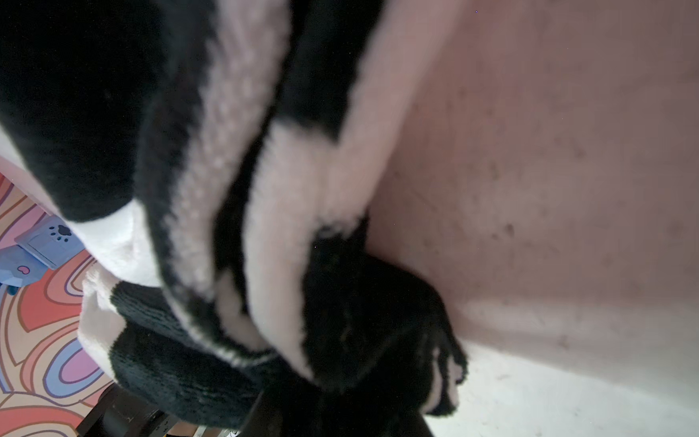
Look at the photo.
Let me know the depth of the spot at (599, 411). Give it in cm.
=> The camera is 8 cm from the spot at (599, 411).
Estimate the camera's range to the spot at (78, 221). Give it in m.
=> Looks like 0.08 m.
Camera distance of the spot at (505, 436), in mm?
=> Approximately 114 mm.
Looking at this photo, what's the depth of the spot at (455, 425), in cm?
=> 14 cm.
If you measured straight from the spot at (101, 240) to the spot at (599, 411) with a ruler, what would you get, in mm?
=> The distance is about 161 mm.
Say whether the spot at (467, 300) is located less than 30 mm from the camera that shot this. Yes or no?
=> no
